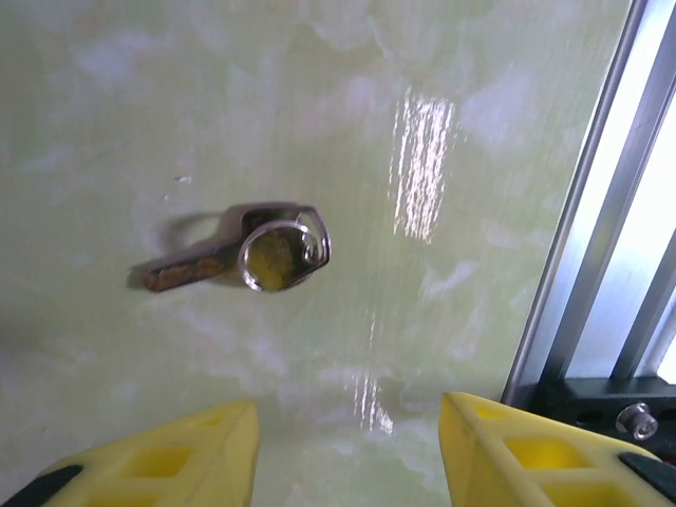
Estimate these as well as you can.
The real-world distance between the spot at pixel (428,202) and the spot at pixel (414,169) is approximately 1.1 cm.
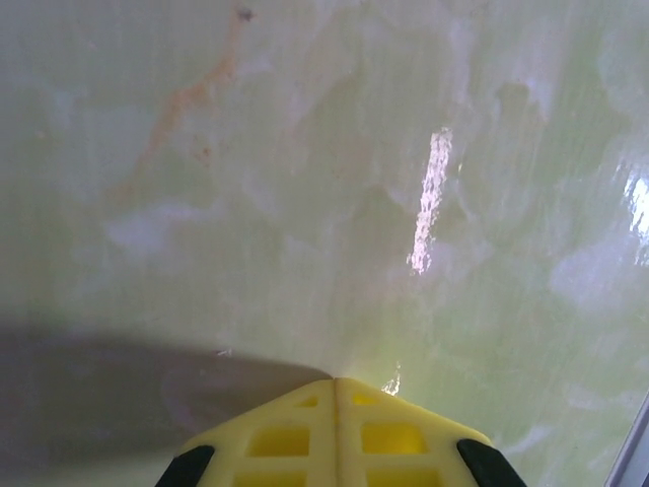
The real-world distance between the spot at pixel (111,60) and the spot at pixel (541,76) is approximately 7.7 cm.
